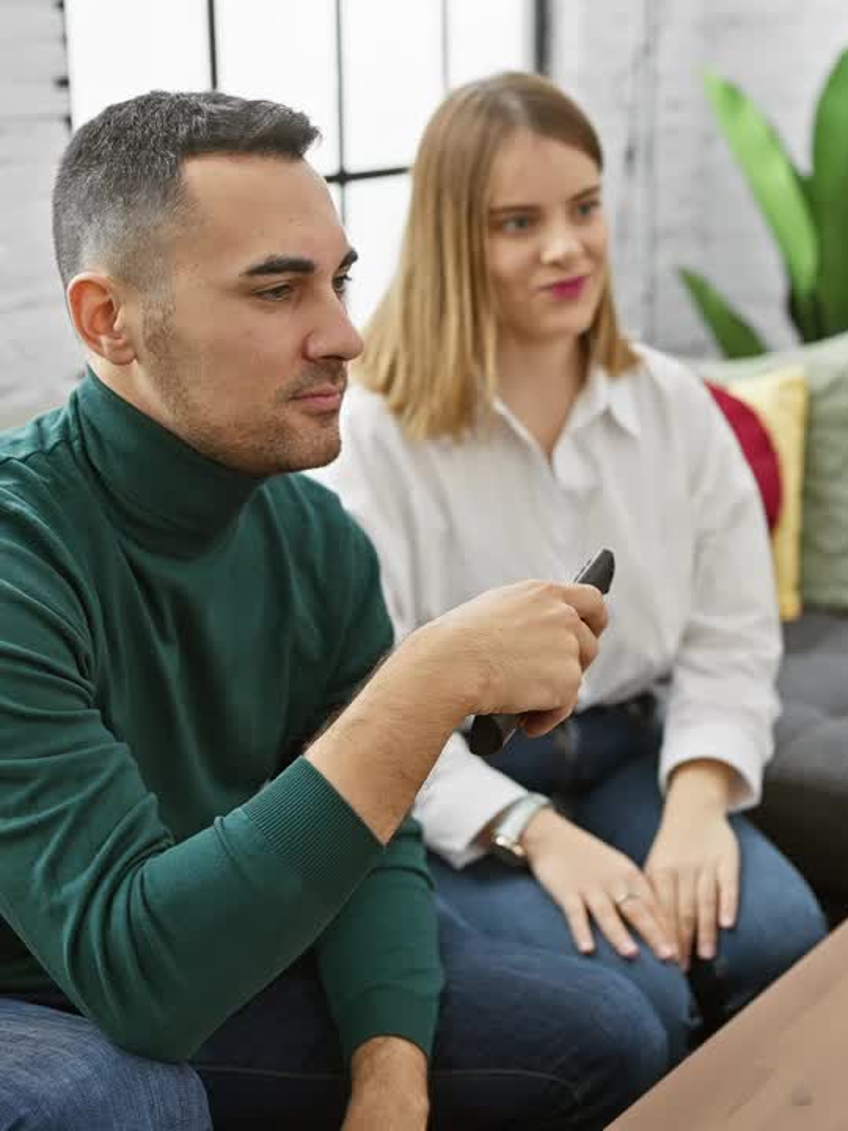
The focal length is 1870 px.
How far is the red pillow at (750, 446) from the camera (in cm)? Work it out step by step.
Edges: (711, 381), (775, 529)
Real span ≈ 23.4 cm
Apparent span = √((775 − 711)² + (529 − 381)²) = 161 px
Distance = focal length × real span ÷ apparent span = 1870 × 23.4 ÷ 161 = 271.8 cm
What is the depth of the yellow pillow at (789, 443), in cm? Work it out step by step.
Edges: (743, 376), (799, 616)
Real span ≈ 36.9 cm
Apparent span = √((799 − 743)² + (616 − 376)²) = 246 px
Distance = focal length × real span ÷ apparent span = 1870 × 36.9 ÷ 246 = 280.5 cm
